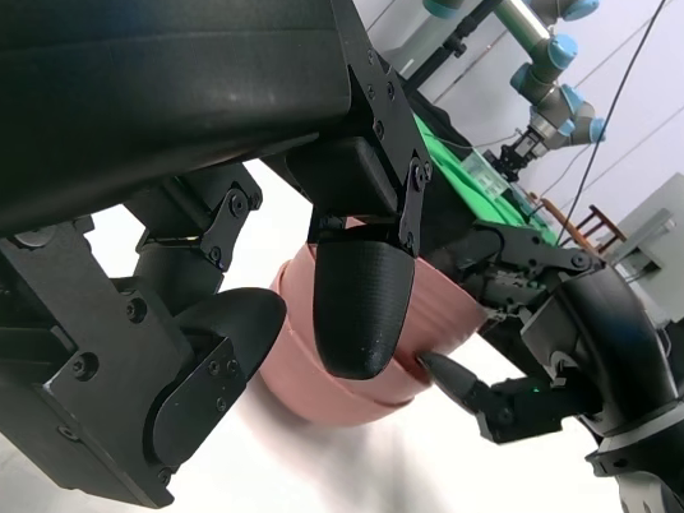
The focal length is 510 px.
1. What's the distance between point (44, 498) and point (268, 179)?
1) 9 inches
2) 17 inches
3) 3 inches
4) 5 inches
2)
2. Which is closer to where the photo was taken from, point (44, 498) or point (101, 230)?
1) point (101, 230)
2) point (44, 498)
2)
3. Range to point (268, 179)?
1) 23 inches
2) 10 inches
1)
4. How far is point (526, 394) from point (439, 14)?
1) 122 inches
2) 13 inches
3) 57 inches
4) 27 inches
3)
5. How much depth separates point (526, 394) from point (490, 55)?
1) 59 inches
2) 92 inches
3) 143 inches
1)
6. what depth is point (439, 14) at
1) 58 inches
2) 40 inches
1)
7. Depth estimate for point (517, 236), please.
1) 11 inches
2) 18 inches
1)
